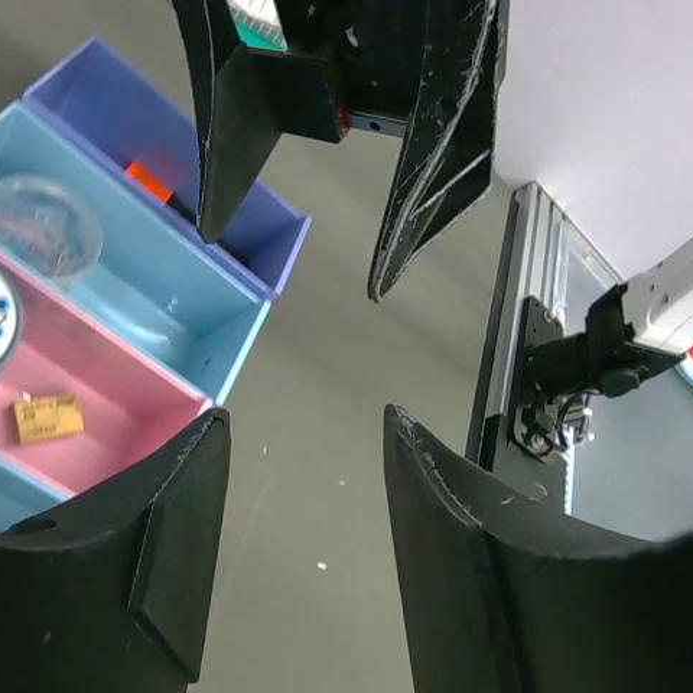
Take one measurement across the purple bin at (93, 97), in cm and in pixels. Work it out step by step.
Actual size ≈ 16.8 cm
Edge pixels: (57, 67), (294, 262)
Size in the image = √((294 - 57)² + (262 - 67)²) = 307 px
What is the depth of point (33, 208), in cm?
29.4
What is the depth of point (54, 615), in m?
0.055
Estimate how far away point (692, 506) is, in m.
0.793
